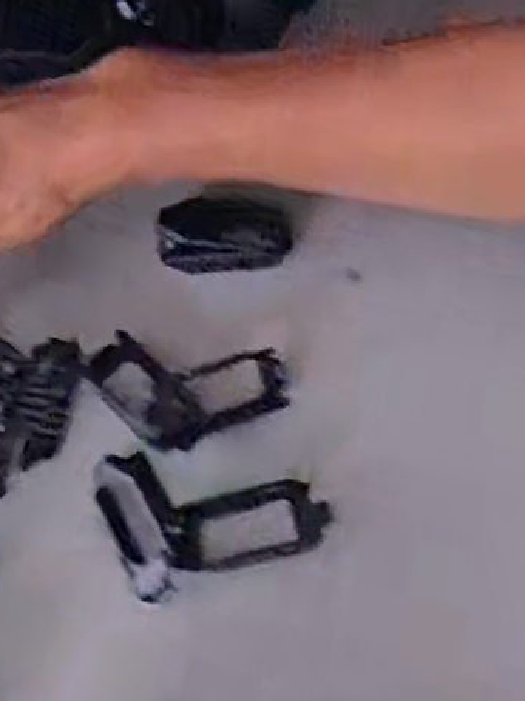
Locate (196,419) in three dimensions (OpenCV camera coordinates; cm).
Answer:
(-2.4, 2.4, 37.0)

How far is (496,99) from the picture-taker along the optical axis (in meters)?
0.328

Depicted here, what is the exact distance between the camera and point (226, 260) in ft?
1.303

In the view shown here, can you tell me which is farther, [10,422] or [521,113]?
[10,422]

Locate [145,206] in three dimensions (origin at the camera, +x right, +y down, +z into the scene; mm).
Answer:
(-46, -57, 397)

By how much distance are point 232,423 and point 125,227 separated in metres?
0.090

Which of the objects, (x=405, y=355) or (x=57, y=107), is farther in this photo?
(x=405, y=355)

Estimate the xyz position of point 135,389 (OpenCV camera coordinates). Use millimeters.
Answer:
(-46, 14, 371)

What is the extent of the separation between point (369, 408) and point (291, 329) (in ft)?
0.138

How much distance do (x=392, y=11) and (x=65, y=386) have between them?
24.1cm

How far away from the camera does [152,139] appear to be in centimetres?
33.6

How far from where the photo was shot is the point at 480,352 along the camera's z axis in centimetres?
37.5

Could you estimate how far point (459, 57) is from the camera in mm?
333

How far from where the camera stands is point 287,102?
0.334m

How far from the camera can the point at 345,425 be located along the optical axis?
1.210 feet

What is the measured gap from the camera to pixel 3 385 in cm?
36.4

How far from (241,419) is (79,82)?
0.432ft

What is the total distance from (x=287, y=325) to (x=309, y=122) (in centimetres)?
8.5

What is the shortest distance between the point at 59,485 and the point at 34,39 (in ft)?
0.641

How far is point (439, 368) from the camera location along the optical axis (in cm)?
37.6

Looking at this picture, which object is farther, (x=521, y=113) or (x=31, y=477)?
(x=31, y=477)
